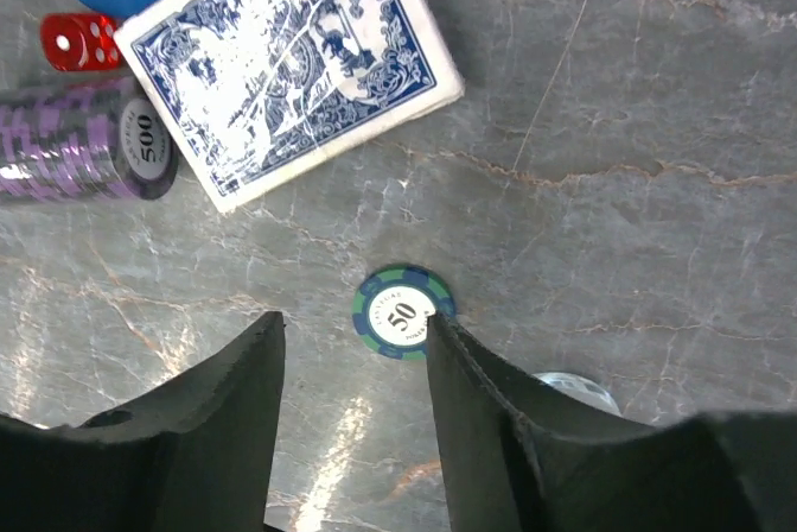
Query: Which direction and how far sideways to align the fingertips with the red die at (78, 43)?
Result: Left by 8.9 centimeters
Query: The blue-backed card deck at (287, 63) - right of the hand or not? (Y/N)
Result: N
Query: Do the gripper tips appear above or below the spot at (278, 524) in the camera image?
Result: Above
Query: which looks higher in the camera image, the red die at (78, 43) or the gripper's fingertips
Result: The red die at (78, 43)
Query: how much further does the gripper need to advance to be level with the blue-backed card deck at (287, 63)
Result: About 6.1 centimeters
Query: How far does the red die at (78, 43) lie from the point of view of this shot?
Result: About 16.4 centimeters
